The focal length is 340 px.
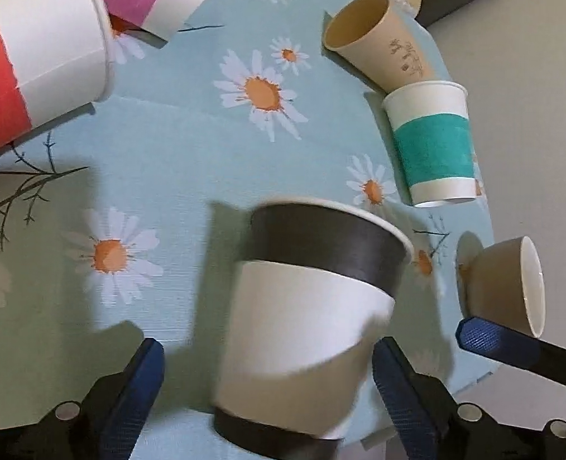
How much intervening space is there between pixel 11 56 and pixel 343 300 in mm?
133

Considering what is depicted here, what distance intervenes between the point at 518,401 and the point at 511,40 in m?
0.819

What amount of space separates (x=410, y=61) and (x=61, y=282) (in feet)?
0.917

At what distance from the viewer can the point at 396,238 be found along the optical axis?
0.404 feet

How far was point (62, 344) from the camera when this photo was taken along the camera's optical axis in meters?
0.108

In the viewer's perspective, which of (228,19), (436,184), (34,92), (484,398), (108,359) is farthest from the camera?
(484,398)

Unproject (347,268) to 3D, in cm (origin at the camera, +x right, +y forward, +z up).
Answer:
(2.2, 11.4, -1.3)

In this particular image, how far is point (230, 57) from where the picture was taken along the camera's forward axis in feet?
0.644

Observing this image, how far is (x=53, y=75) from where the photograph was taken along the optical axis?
8.4cm

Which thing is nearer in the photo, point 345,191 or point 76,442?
point 76,442

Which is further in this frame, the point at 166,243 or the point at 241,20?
the point at 241,20

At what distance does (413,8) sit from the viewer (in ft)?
2.268

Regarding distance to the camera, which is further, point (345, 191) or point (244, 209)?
point (345, 191)

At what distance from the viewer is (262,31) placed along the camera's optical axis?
0.221 meters

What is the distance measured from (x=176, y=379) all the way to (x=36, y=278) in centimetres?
7.2

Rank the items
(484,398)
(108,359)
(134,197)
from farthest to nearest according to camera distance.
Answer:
1. (484,398)
2. (134,197)
3. (108,359)

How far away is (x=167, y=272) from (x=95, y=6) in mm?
110

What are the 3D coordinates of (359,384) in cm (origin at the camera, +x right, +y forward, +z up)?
(2.9, 11.7, -5.7)

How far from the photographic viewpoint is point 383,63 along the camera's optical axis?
0.804 feet

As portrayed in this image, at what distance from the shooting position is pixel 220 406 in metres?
0.114

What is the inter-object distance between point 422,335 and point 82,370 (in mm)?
230

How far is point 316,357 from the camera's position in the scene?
0.352ft

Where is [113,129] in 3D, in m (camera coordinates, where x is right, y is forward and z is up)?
(-0.078, 0.143, 0.048)
